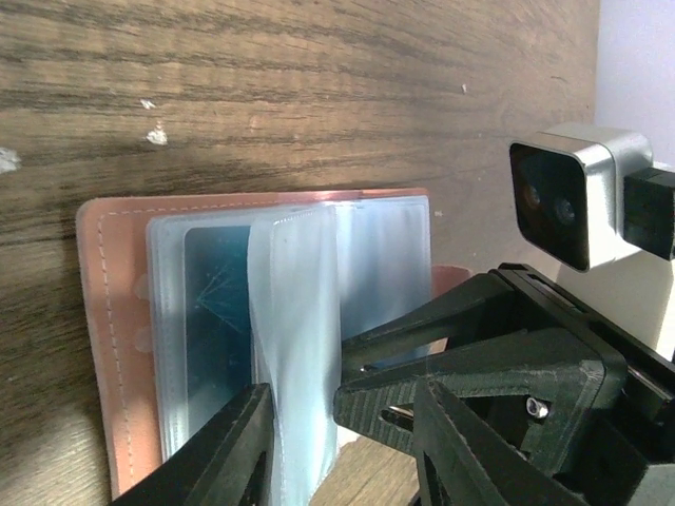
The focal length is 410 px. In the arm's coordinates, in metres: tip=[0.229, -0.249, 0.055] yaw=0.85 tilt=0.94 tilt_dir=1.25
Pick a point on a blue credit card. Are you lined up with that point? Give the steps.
Blue credit card: at (216, 281)
Spot straight below the gripper: (227, 364)
Offset right in the image ≈ -0.003 m
Offset up in the image ≈ 0.026 m
Image right, in the arm's axes = (cos(yaw), sin(yaw)) = (cos(0.85), sin(0.85)) = (0.660, 0.751)
Image up, in the arm's axes = (-sin(yaw), cos(yaw)) = (-0.751, 0.660)
Move = offset right × image right + offset up × image up = -0.003 × (0.660, 0.751) + 0.026 × (-0.751, 0.660) = (-0.022, 0.015) m
Goal = tip + move = (0.229, -0.249) + (-0.022, 0.015) = (0.207, -0.234) m
Distance to move = √((-0.022)² + 0.015²) = 0.027 m
Lined up (within 0.02 m)? 0.027 ≥ 0.02, so no
